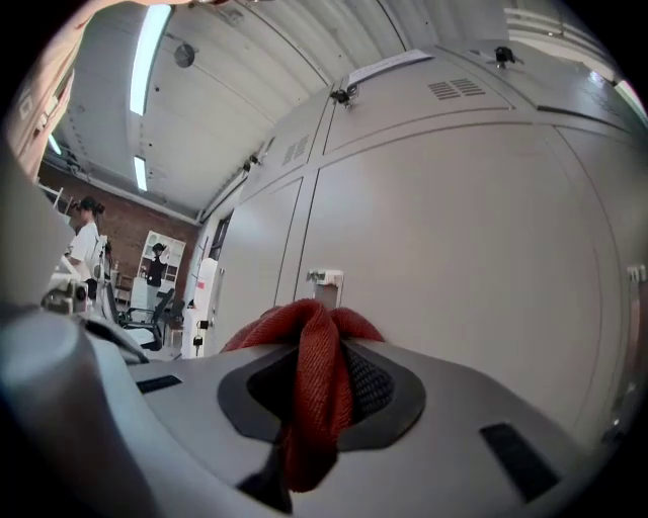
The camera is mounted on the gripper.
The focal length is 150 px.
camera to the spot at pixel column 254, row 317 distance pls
approx. 19.2 centimetres

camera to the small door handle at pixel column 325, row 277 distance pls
approx. 14.1 centimetres

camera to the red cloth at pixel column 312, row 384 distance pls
approx. 6.8 centimetres

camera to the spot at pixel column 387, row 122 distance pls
approx. 14.8 centimetres

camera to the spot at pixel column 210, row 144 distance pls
approx. 152.7 centimetres

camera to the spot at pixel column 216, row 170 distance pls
approx. 206.4 centimetres

